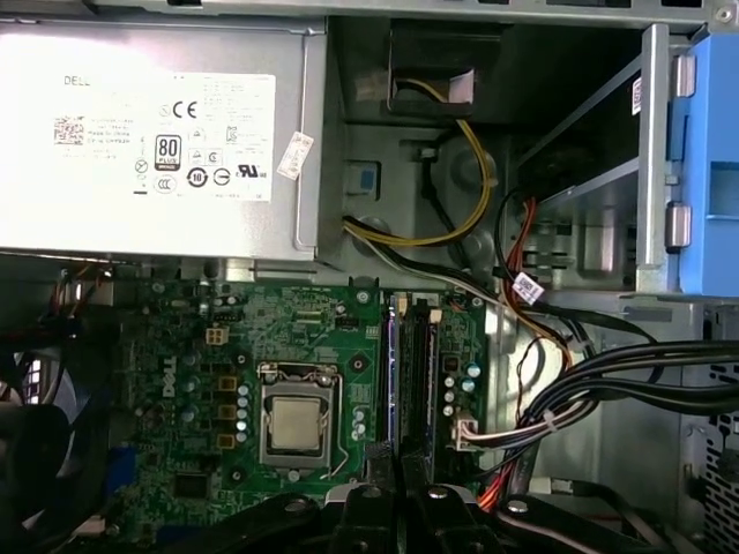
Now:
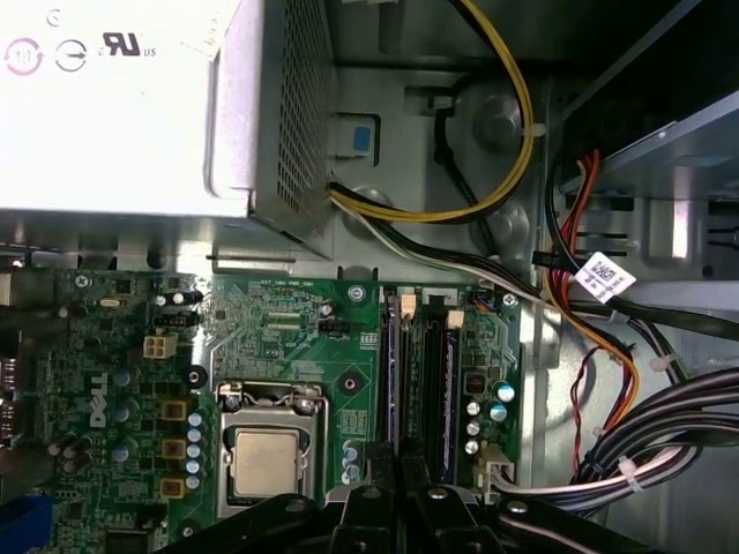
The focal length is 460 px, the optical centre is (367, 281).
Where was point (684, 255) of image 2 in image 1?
[610, 268]
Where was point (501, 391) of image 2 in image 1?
[470, 370]
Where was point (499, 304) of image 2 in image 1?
[469, 305]
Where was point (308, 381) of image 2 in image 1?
[327, 362]
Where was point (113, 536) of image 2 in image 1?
[181, 477]
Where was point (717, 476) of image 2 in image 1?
[636, 435]
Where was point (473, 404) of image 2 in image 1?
[450, 379]
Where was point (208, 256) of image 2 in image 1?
[250, 268]
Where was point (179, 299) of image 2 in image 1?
[232, 301]
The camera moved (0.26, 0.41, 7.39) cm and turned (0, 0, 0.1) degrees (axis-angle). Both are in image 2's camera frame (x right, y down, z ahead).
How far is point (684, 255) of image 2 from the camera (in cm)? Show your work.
In image 1: (610, 268)
Lens distortion: small
With the camera's turn undone = (610, 268) rotated by (0, 0, -0.1) degrees = (610, 268)
Parallax in x = 610 - 684 = -74 px
Pixels from centre = 610 - 367 = 243 px
Depth = (focal length * move right - pixels from centre * move ahead) / parallax = (460 * 0.26 - 243 * 7.39) / (-74) = (119.6 - 1795.77) / (-74) = -1676.17 / (-74) = 22.7 cm
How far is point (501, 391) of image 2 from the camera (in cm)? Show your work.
In image 1: (470, 370)
Lens distortion: small
With the camera's turn undone = (470, 370) rotated by (0, 0, -0.1) degrees = (470, 370)
Parallax in x = 470 - 501 = -31 px
Pixels from centre = 470 - 367 = 103 px
Depth = (focal length * move right - pixels from centre * move ahead) / parallax = (460 * 0.26 - 103 * 7.39) / (-31) = (119.6 - 761.17) / (-31) = -641.57 / (-31) = 20.7 cm
